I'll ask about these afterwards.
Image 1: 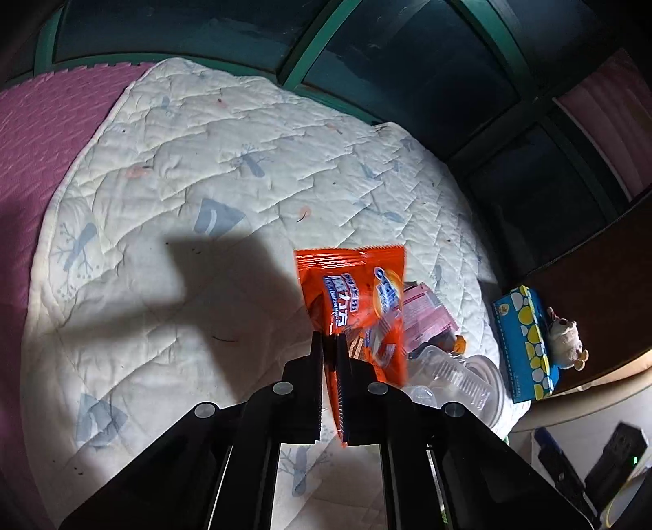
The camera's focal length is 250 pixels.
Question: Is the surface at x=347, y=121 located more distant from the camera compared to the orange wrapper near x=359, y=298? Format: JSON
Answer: {"value": true}

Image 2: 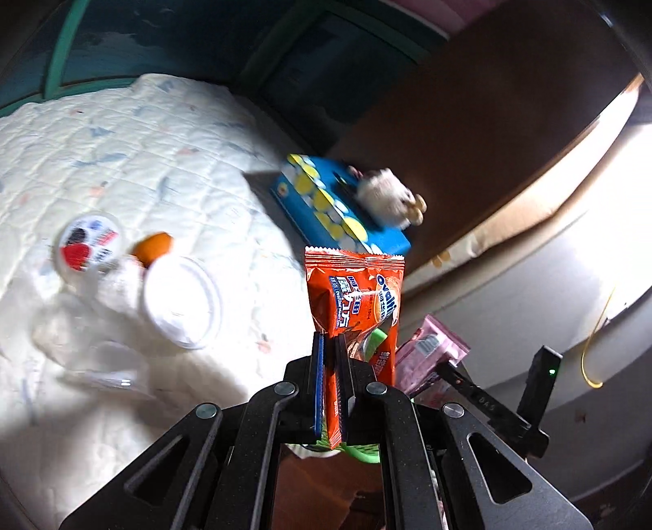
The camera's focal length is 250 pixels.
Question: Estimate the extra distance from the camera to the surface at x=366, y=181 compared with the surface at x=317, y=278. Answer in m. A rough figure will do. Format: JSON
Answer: {"value_m": 0.24}

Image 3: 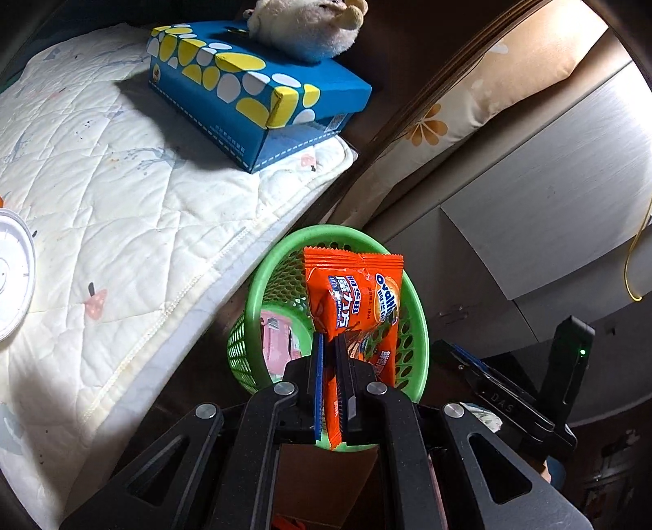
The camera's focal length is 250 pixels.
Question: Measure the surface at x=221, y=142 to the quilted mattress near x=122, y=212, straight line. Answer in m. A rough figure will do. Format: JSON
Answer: {"value_m": 0.11}

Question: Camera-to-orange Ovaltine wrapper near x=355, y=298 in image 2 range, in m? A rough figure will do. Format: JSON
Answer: {"value_m": 0.13}

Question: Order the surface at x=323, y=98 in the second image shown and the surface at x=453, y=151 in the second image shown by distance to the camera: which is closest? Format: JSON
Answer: {"value": "surface at x=453, y=151 in the second image shown"}

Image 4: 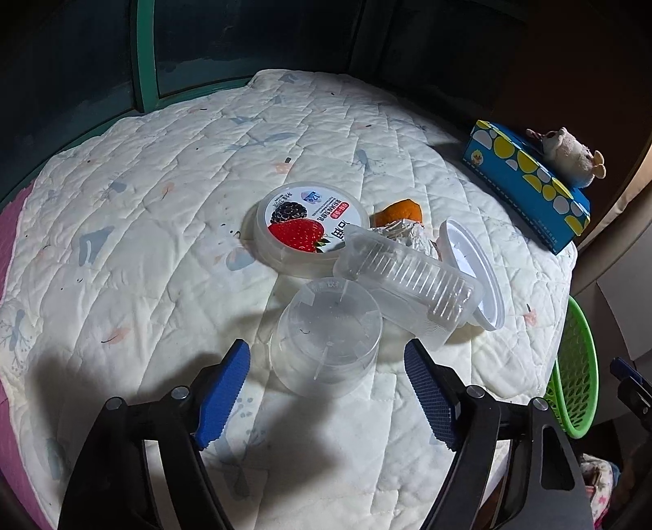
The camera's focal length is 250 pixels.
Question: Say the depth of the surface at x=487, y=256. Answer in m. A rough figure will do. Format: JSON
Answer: {"value_m": 0.22}

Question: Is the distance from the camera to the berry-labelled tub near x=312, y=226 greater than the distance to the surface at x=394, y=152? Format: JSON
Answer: {"value": false}

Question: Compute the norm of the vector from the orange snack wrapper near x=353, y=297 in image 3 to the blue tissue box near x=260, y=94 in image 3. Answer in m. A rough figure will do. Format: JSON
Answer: {"value_m": 0.14}

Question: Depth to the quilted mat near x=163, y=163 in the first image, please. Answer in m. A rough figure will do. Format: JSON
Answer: {"value_m": 0.19}

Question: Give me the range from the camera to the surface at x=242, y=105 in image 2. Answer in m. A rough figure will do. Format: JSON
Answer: {"value_m": 0.54}

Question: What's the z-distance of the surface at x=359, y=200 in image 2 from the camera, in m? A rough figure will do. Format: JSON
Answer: {"value_m": 0.38}

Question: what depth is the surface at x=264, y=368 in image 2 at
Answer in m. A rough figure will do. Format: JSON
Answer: {"value_m": 0.25}

